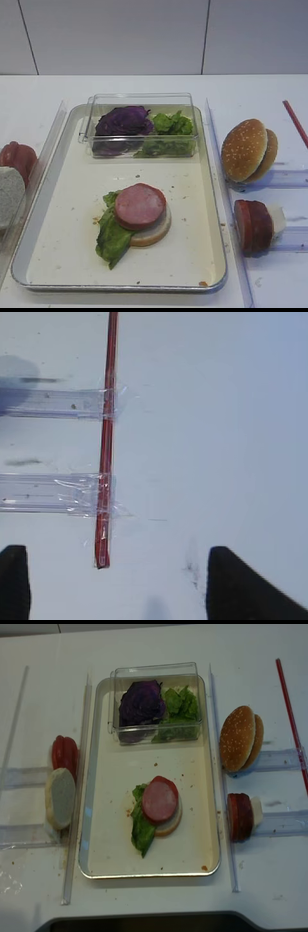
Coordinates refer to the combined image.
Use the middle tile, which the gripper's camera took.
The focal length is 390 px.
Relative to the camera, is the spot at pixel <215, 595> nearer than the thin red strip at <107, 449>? Yes.
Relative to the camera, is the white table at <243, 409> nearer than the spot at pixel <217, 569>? No.
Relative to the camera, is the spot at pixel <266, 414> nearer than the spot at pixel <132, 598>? No.
